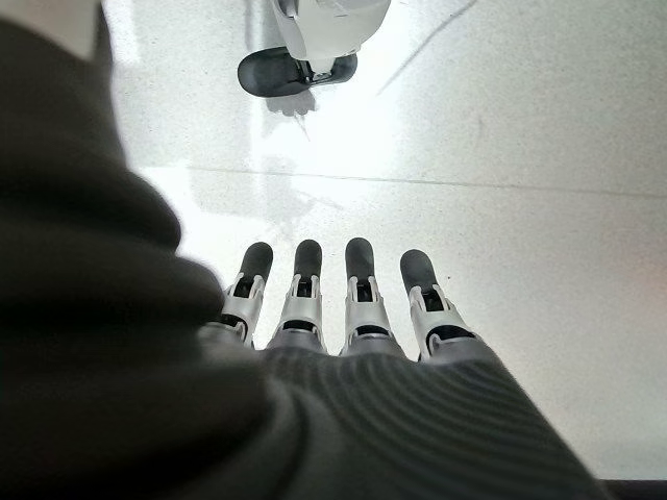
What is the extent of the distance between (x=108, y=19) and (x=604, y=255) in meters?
0.959

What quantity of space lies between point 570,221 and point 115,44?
2.752 feet

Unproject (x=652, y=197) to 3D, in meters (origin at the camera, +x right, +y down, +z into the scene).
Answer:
(0.623, -0.101, 0.540)

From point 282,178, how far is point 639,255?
2.302 feet

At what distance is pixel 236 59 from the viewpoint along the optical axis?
1.613 feet

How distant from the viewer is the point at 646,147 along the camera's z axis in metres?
0.508

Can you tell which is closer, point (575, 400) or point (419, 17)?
point (419, 17)

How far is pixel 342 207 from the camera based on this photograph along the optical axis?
0.592 m

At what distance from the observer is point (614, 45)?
0.457m

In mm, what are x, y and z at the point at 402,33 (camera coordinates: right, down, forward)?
(148, -339, 475)

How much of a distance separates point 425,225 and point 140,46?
573mm

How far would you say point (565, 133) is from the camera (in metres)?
0.514

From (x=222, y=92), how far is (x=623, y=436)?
1274mm

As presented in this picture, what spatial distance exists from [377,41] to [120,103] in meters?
0.429

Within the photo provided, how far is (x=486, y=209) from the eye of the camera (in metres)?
0.577

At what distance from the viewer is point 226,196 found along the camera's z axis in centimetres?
58.2

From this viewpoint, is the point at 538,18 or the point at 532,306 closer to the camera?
the point at 538,18

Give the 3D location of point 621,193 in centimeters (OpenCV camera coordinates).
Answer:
(56.3, -10.8, 54.3)

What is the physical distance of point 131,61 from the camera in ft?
1.605

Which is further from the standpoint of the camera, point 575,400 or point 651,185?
point 575,400

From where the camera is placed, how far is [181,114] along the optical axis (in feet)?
1.716
